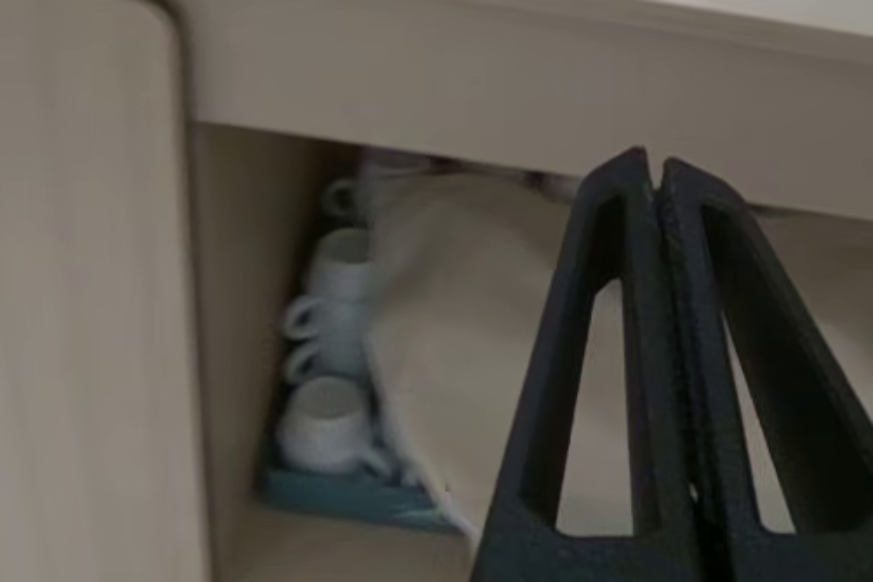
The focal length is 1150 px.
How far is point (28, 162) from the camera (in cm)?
60.2
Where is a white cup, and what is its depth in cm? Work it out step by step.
Position in the image: (327, 438)
Edge pixels: (334, 475), (340, 380)
Size in pixels = sqrt((340 - 334)^2 + (475 - 380)^2) = 95 px
Actual size: about 7.2 cm
Depth = focal length * actual size / size in pixels = 1150 * 7.2 / 95 = 87.2 cm
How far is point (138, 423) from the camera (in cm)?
70.3
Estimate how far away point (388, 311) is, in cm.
84.1
